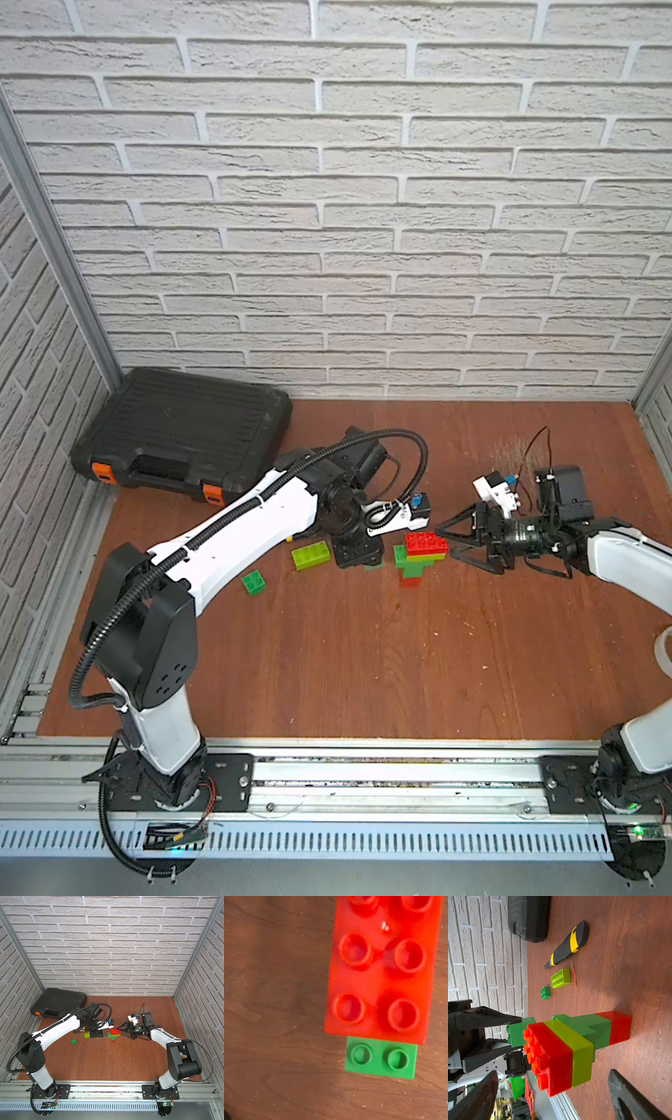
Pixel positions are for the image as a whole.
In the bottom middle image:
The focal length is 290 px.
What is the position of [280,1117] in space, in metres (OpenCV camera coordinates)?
(-0.041, 0.083, 0.240)

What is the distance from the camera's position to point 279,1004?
9.61 inches

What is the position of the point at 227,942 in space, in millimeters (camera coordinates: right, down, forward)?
(-78, -45, 257)

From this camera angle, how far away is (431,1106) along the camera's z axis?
0.210 m

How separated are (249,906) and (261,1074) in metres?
0.122

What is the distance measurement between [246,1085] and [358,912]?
0.192m

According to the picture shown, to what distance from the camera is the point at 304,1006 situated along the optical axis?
0.784 ft

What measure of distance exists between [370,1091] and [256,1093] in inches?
3.57

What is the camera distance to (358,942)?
0.093 metres

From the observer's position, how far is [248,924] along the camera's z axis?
253 mm

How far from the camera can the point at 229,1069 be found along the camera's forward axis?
0.252m

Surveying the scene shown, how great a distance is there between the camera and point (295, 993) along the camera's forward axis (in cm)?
24.1

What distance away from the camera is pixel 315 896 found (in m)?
0.240

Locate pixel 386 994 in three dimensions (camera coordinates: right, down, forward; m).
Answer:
(0.016, -0.004, 0.090)

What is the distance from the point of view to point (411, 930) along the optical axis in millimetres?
91

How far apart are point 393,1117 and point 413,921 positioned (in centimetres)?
16.6
